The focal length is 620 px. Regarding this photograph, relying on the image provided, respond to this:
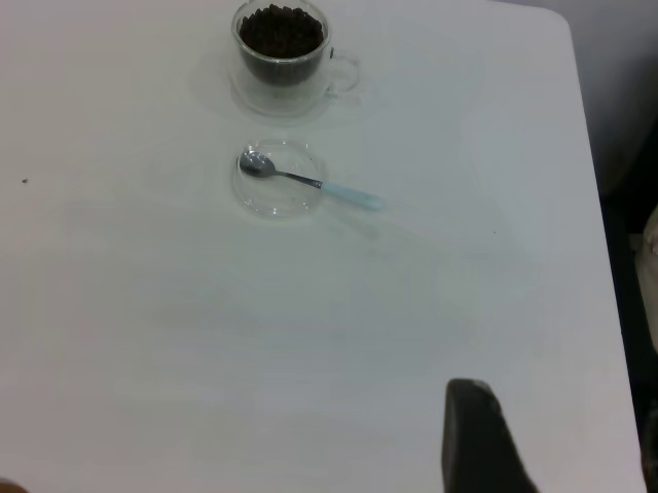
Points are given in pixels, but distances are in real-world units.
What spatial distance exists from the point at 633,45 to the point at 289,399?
27.30 inches

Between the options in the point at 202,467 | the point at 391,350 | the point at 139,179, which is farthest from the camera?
the point at 139,179

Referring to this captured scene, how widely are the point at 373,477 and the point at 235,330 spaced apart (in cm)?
15.1

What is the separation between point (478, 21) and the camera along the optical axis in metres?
0.70

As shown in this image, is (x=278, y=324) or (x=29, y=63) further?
(x=29, y=63)

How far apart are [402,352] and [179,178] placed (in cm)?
24.8

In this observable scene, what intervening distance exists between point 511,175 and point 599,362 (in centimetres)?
18.8

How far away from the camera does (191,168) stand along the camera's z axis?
564mm

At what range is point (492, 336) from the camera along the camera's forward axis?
1.669ft

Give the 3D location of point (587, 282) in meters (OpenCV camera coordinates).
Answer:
(0.227, 0.026, 0.541)

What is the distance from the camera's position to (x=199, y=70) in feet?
2.05

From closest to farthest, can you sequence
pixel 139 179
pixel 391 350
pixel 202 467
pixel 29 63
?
1. pixel 202 467
2. pixel 391 350
3. pixel 139 179
4. pixel 29 63

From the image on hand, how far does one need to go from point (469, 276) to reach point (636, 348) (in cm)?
42.9

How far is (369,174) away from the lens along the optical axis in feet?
1.90

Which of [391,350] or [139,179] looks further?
[139,179]

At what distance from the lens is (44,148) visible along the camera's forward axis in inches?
22.05

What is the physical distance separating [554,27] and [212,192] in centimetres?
43.2

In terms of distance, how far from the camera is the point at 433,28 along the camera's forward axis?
2.245 feet

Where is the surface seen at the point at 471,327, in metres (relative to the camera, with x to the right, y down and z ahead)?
(0.121, 0.061, 0.511)

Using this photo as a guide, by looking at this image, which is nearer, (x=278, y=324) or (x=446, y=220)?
(x=278, y=324)

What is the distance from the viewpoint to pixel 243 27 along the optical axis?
557 millimetres

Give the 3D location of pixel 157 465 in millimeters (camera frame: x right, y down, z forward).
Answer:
(-115, 148, 438)

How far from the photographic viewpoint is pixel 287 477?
442 mm
